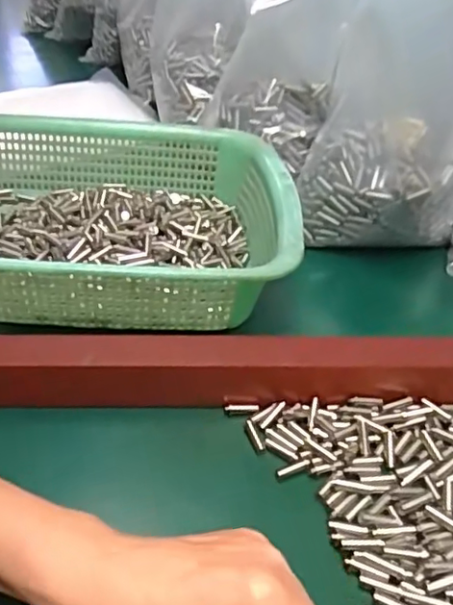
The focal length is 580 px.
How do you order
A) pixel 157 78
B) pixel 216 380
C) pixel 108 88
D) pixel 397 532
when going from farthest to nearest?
pixel 108 88 > pixel 157 78 > pixel 216 380 > pixel 397 532

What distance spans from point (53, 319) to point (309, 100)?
0.303 meters

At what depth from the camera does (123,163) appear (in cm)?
51.7

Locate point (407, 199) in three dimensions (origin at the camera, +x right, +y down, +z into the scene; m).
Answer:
(0.136, -0.079, 0.456)

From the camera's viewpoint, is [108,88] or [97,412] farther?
[108,88]

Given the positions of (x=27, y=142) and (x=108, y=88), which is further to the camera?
(x=108, y=88)

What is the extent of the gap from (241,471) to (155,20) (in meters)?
0.562

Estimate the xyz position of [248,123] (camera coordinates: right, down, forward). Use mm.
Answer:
(18, -161, 522)

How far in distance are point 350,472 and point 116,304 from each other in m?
0.175

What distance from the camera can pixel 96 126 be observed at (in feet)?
1.626

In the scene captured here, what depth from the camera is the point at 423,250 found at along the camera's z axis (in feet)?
1.708

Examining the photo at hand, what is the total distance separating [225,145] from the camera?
51.2 centimetres

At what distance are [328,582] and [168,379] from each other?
13.5 cm

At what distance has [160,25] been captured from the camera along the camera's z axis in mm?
680

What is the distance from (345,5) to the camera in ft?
1.568

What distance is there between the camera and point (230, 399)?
0.365m

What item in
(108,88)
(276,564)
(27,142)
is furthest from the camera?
(108,88)

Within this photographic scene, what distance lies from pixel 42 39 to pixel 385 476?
2.819 ft

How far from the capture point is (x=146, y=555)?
0.237 meters

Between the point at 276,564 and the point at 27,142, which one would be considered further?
the point at 27,142

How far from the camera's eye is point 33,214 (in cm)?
46.0

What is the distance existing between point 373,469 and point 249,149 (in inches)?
11.36

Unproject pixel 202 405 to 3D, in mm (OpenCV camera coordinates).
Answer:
(-16, 65, 366)
